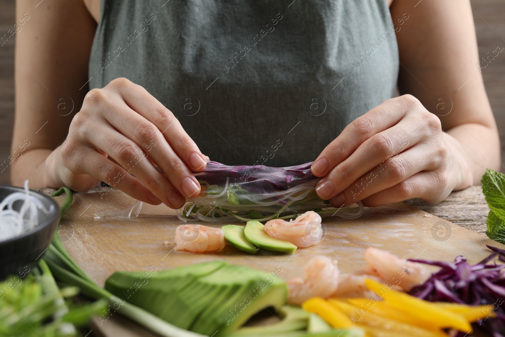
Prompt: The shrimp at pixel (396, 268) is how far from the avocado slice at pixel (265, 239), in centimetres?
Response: 9.5 cm

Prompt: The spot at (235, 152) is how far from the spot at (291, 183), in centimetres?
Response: 12.7 cm

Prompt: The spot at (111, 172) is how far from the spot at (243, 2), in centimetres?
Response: 21.5 cm

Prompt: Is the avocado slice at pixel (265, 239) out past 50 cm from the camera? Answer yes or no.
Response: No

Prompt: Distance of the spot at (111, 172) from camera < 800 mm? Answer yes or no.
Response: Yes

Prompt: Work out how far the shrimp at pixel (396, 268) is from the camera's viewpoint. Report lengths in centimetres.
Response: 29.0 cm

